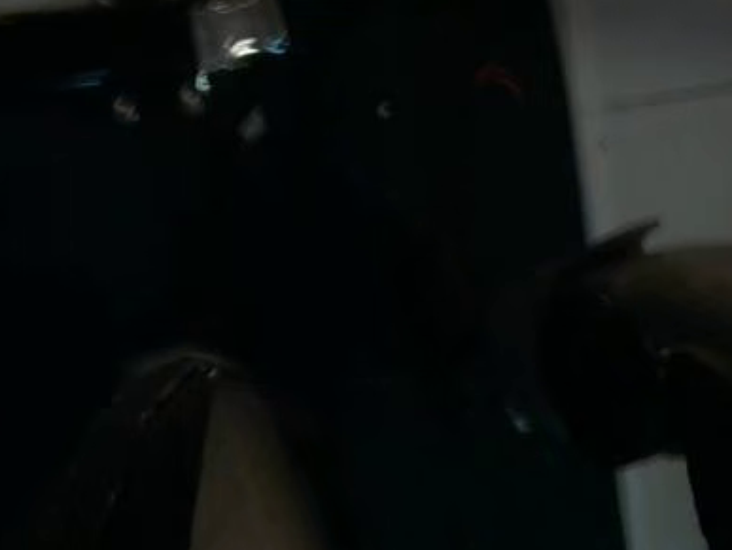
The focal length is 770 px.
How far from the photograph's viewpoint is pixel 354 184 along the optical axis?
0.404 m

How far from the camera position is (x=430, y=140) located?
0.404 metres

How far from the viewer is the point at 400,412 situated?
1.391 feet

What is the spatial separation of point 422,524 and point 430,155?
205 millimetres

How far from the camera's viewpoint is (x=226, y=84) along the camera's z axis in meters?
0.391

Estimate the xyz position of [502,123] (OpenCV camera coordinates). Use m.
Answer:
(0.072, -0.081, 0.410)

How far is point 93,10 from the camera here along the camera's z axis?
1.260 feet

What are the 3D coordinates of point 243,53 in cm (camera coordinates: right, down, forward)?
(-6.3, -11.3, 39.0)

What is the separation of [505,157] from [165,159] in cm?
17.9

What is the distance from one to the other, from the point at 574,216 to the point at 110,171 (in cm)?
24.9

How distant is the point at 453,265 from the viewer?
417 millimetres

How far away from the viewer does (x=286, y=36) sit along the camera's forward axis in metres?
0.390

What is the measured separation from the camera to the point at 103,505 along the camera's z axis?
0.239 feet

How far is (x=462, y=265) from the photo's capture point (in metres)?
0.418

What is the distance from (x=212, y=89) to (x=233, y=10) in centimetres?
4.2

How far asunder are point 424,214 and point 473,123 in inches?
2.14

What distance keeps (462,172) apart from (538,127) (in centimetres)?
4.9

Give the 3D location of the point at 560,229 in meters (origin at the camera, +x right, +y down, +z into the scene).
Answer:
(0.107, -0.025, 0.426)
